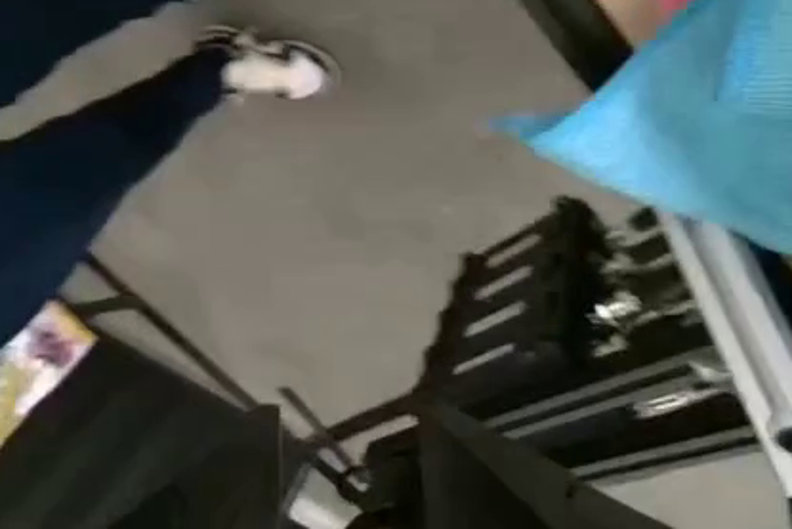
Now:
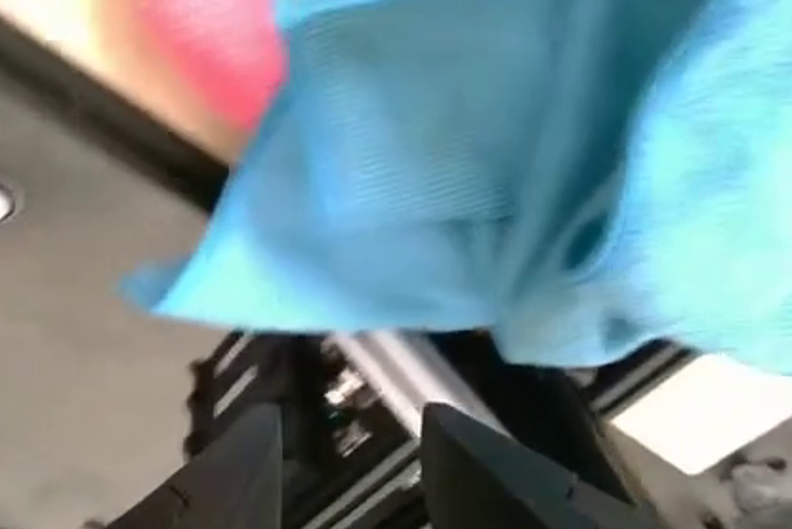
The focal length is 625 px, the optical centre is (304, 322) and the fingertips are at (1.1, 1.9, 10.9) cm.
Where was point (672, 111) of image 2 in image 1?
out of view
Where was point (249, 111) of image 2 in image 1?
out of view
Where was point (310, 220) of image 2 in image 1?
[700, 101]
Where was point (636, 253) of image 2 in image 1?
out of view
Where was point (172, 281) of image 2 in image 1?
[557, 120]
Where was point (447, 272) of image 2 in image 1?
out of view
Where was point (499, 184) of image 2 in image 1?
out of view
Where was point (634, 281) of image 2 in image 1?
out of view
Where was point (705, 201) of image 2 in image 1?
out of view
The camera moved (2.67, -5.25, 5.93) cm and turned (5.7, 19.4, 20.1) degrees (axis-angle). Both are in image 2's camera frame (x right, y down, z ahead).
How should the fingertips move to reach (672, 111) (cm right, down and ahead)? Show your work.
In image 1: out of view, so can't triangulate
Estimated depth ≈ 12.9 cm
Right of the camera = (x − centre x) × depth / focal length = (672 − 304) × 12.9 / 625 = 7.6 cm
Down from the camera = (y − centre y) × depth / focal length = (111 − 322) × 12.9 / 625 = -4.4 cm
From the fingertips = (right, down, depth) − fingertips = (7.6, -4.4, 12.9) − (1.1, 1.9, 10.9) = (6.5, -6.3, 2.0) cm
Is that point where the fingertips would close? no
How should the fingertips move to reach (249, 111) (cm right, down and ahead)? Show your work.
In image 1: out of view, so can't triangulate
Estimated depth ≈ 20.3 cm
Right of the camera = (x − centre x) × depth / focal length = (249 − 304) × 20.3 / 625 = -1.8 cm
Down from the camera = (y − centre y) × depth / focal length = (111 − 322) × 20.3 / 625 = -6.9 cm
From the fingertips = (right, down, depth) − fingertips = (-1.8, -6.9, 20.3) − (1.1, 1.9, 10.9) = (-2.9, -8.8, 9.4) cm
Is that point where the fingertips would close? no
